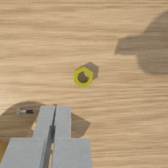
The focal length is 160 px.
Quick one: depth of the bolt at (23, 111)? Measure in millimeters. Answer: It's 221 millimeters away.
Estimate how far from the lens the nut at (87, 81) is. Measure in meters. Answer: Approximately 0.223 meters.
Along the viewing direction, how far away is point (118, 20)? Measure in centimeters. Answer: It's about 22.5 centimeters away.
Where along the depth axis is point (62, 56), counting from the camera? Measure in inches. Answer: Maybe 8.8 inches.
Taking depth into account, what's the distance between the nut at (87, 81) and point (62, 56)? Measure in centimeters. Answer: Just about 5.0 centimeters.
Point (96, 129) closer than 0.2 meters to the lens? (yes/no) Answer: no
